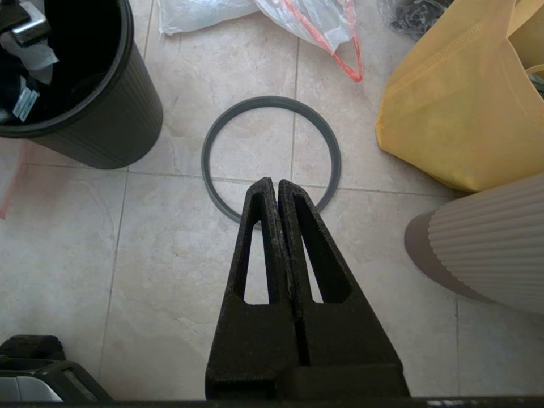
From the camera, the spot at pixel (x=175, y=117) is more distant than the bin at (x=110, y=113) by 9 in.
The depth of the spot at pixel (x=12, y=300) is 24 in.
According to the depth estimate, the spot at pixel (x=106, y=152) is 22 in from the camera.
